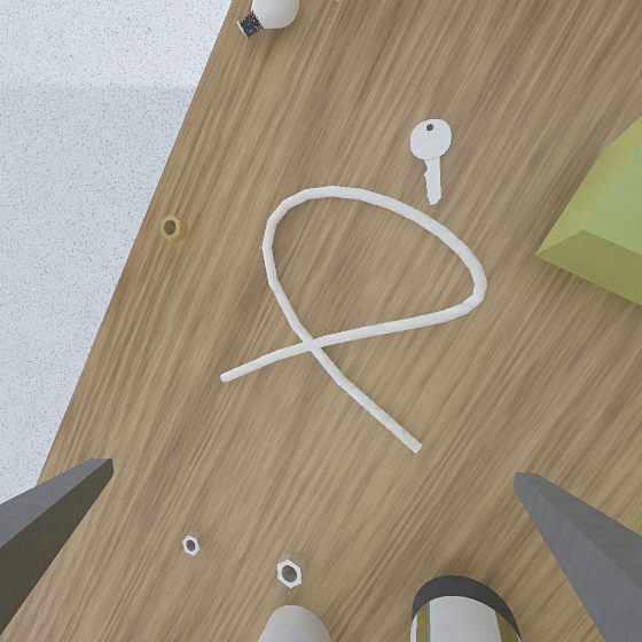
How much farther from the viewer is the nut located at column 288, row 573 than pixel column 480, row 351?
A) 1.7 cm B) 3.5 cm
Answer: B
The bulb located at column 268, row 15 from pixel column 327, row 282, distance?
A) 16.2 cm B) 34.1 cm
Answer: A
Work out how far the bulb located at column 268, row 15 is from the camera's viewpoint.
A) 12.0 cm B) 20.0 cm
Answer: B
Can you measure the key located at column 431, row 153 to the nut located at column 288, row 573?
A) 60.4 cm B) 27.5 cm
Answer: B
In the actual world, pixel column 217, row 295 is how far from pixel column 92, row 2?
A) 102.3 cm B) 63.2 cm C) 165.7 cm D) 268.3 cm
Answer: C
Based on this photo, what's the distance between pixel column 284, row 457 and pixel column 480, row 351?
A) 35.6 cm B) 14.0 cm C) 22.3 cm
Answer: B
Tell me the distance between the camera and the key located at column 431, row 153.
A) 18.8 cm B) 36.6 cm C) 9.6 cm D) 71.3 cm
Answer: A
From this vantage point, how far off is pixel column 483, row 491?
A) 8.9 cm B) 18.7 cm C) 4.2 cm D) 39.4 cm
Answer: B
